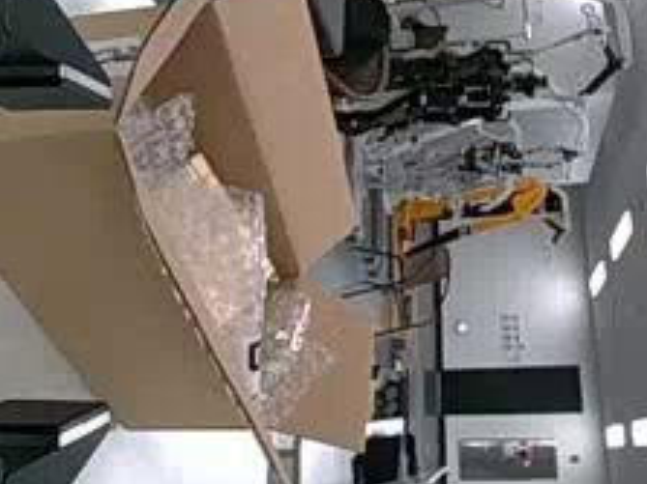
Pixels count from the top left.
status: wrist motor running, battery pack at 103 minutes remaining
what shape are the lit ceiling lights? they look like small rectangles.
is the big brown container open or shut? open
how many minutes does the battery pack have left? the battery pack has 103 minutes remaining.
Distance, the spot at 224,253 to the spot at 485,444? (Unit: cm) Digits only. 849.0
Tell me how far it is between the cardboard box @ 53,259 and the spot at 172,94. (Unit: cm) Digits only. 13.9
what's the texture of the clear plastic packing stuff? bubbly and crinkled
